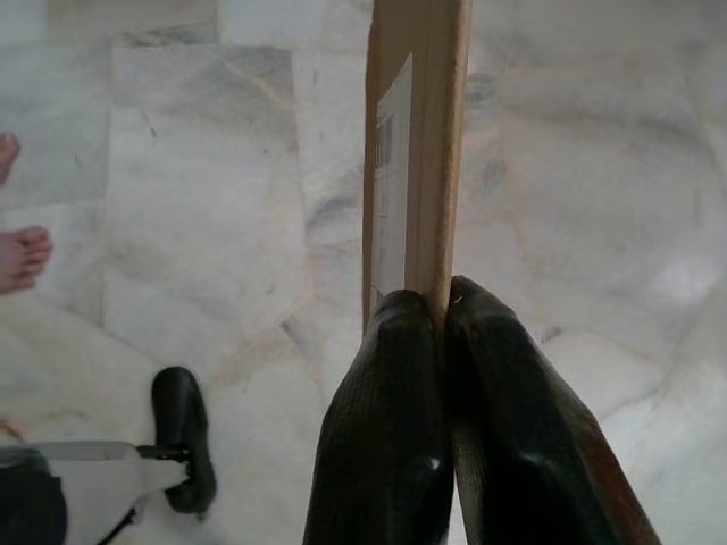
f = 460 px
Measured from the camera, the farther of the surface at 262,401 and the surface at 145,24 is the surface at 145,24.
From the viewpoint of this photo, the surface at 65,219 is 75.9 cm away.
The camera sees the surface at 255,505 at a depth of 63.5 cm.
From the lens, the surface at 283,231 is about 72.2 cm away.
The distance between the lens and the surface at 266,303 is 69.7 cm.
